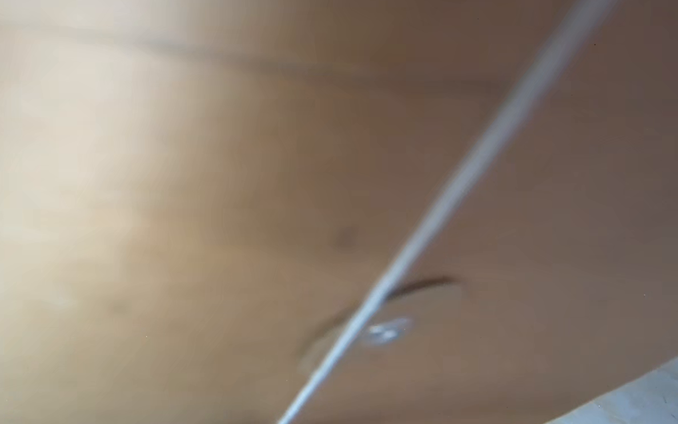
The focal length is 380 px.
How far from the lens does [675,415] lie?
409mm

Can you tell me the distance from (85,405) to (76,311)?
0.89 inches

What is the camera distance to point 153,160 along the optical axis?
0.037 m

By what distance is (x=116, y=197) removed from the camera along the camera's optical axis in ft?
0.122

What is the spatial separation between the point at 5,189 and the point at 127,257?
1.4cm

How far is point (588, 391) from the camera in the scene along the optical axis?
15.1cm

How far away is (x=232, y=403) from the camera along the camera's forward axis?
71 millimetres

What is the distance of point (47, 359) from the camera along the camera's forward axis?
1.79 inches

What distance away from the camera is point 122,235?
0.130 ft

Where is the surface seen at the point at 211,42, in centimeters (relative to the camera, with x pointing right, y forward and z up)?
(-1.2, 3.4, 1.4)

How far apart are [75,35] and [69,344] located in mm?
38

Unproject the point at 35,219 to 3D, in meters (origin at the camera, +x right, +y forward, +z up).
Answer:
(-0.033, 0.036, -0.001)

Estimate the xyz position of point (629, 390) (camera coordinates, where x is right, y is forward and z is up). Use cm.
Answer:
(25.9, 42.0, -15.8)

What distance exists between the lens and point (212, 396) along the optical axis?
2.63 inches

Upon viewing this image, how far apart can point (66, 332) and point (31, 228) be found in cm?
1.6

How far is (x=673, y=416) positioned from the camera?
408mm

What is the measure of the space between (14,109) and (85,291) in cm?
2.1

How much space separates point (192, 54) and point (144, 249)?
0.070 feet
